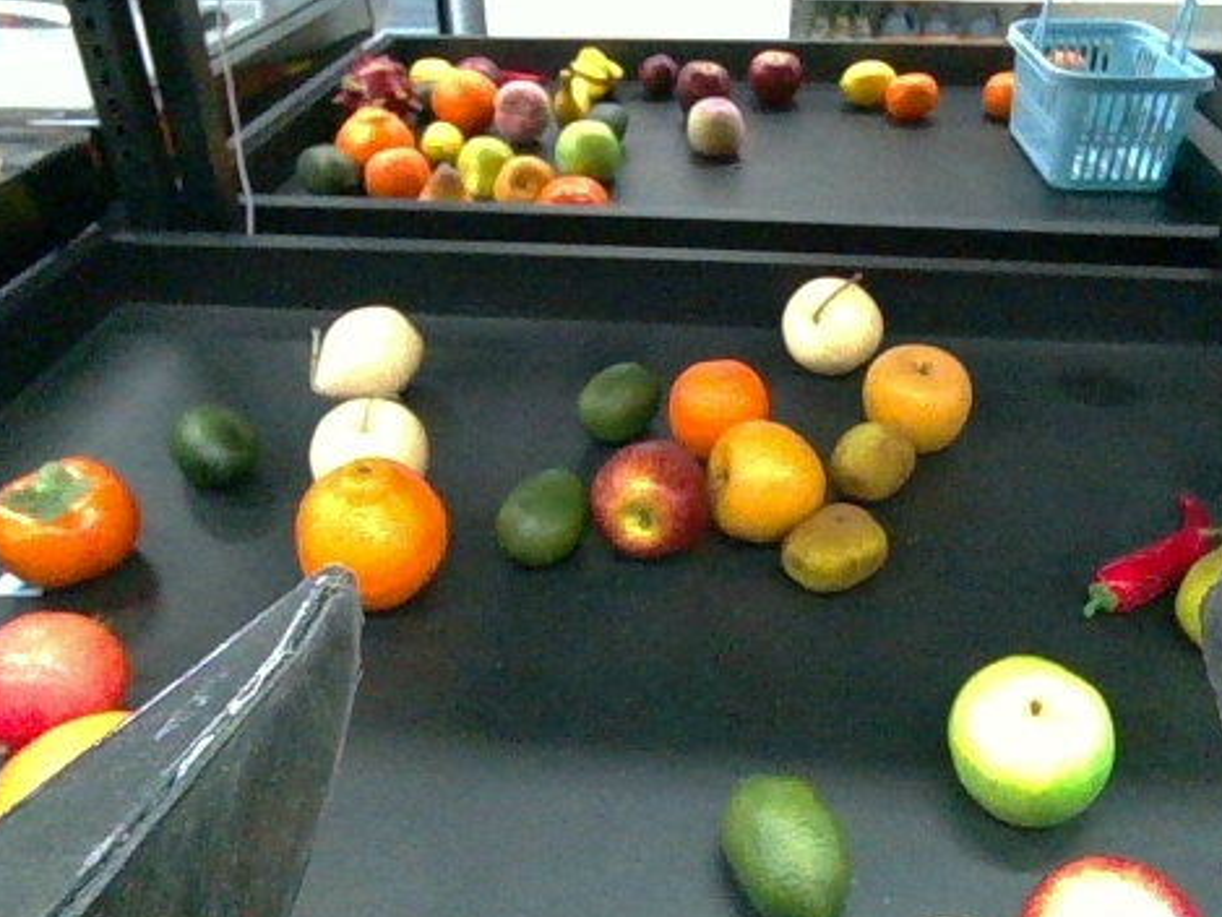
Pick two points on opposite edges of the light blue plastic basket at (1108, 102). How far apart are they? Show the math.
Physical size ≈ 26.4 cm
Edges: (1016, 85), (1214, 79)
Size in pixels = √((1214 - 1016)² + (85 - 79)²) = 198 px
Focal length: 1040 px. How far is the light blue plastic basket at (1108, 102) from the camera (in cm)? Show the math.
Depth = focal length × physical size / size in pixels = 1040 × 26.4 / 198 = 138.7 cm
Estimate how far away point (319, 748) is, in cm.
9.1
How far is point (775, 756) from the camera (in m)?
0.589
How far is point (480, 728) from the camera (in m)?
0.606
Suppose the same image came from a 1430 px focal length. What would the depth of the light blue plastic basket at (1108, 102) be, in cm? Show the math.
Depth = focal length × physical size / size in pixels = 1430 × 26.4 / 198 = 190.7 cm
